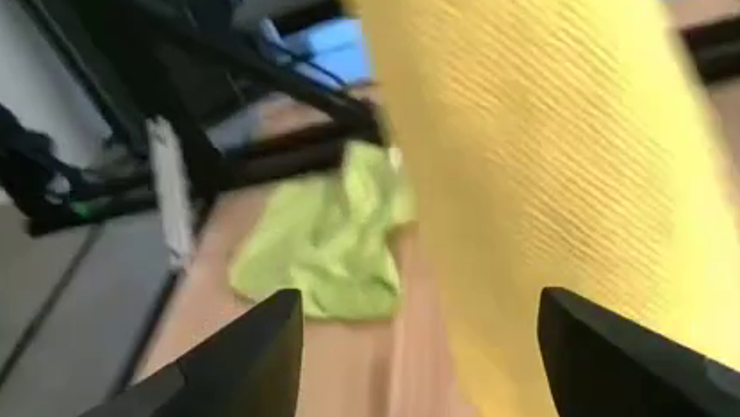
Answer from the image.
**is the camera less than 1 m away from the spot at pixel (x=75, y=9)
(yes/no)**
yes

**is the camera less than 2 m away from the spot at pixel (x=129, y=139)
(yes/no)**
no

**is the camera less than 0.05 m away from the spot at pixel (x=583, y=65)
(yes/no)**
no

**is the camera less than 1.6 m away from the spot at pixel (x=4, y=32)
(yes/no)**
no

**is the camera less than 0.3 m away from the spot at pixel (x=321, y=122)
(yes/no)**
no

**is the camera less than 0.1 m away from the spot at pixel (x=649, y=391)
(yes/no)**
yes

